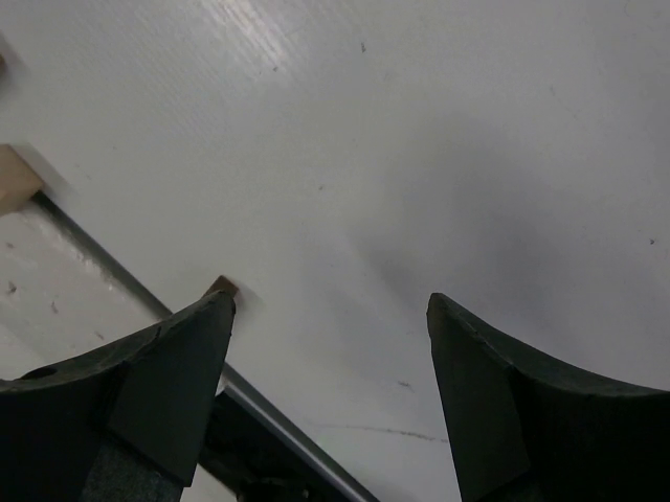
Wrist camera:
the plain light-tan wood block at 19,182 lateral side ... left
distance from camera to the plain light-tan wood block at 19,182 (cm) ... 22.2
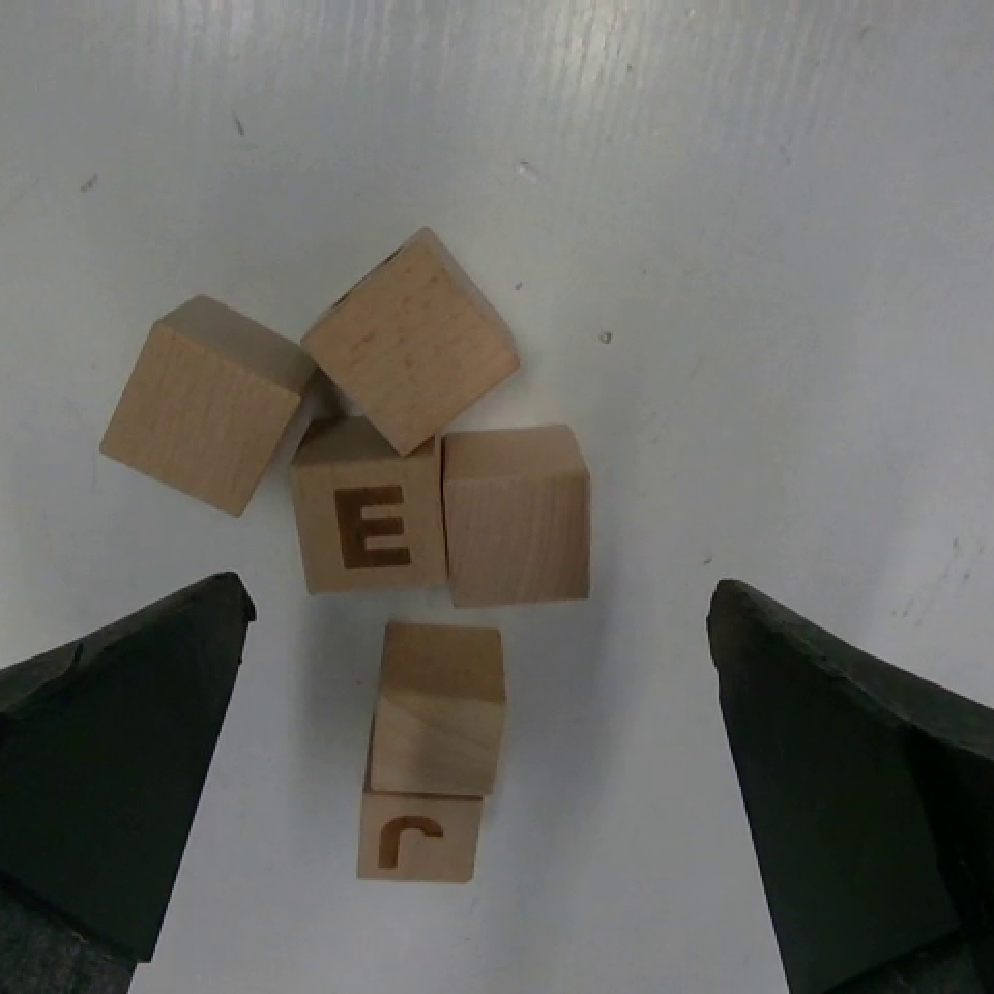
the plain tan wooden cube at 218,384 lateral side ... left
distance from camera to the plain block at 516,485 (cm) ... 16.4
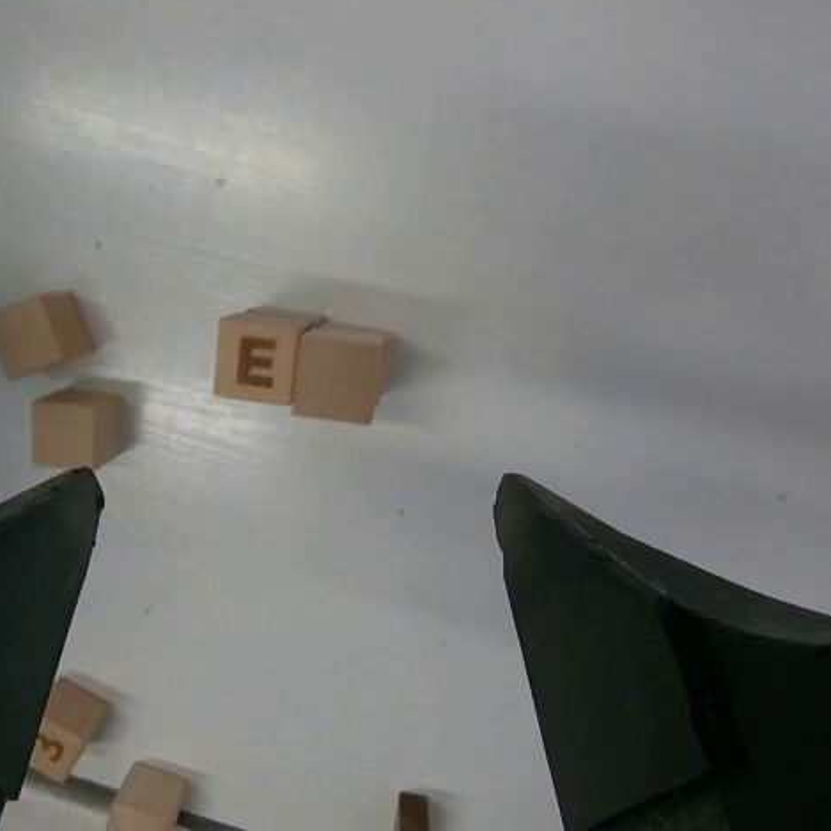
the tan cube at 75,711 lateral side ... left
distance from camera to the plain tan wood block at 39,333 (cm) ... 29.7
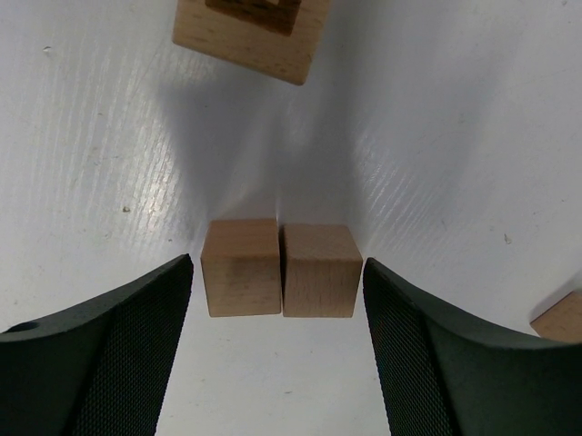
the plain light-tan wooden cube at 241,258 lateral side ... left
distance from camera to the plain light-tan wooden cube at 241,258 (cm) ... 13.4
